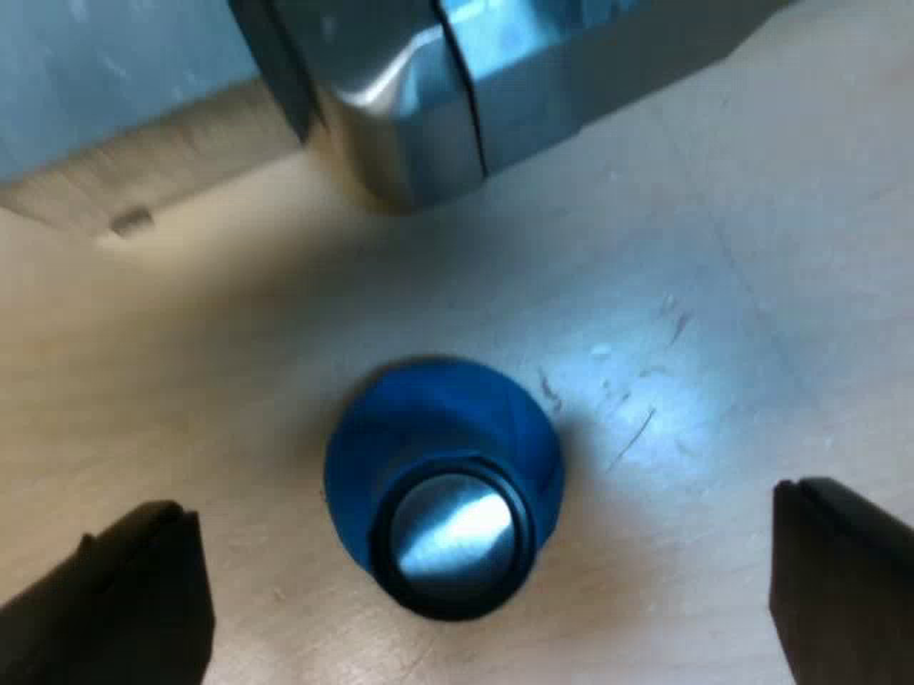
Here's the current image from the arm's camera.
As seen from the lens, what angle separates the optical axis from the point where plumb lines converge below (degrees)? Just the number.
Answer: 4
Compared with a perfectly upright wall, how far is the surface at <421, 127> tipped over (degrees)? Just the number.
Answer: 19
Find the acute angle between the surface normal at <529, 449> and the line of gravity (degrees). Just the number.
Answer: 54
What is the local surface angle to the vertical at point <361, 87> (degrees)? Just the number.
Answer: 61
